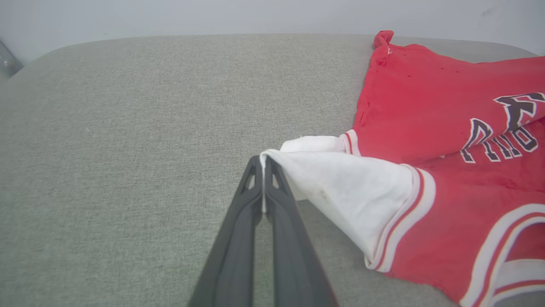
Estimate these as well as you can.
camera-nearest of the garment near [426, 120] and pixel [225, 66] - the garment near [426, 120]
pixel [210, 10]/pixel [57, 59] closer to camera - pixel [57, 59]
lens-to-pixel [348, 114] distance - 0.23 m
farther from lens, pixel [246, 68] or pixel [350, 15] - pixel [350, 15]
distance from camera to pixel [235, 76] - 0.27 m
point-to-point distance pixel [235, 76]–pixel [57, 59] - 0.29 m
